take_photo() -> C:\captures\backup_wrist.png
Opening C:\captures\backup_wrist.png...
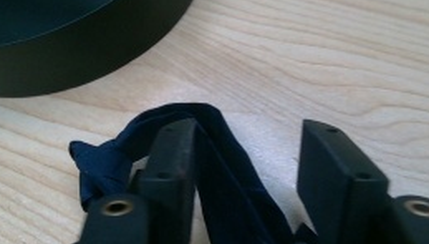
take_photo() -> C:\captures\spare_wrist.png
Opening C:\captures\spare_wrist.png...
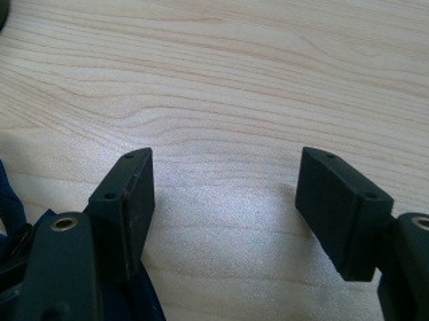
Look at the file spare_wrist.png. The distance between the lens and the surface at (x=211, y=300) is 9 cm.
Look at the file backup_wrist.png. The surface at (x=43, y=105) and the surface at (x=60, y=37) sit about 4 cm from each other.
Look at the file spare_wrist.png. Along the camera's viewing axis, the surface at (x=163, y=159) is 12 cm out.
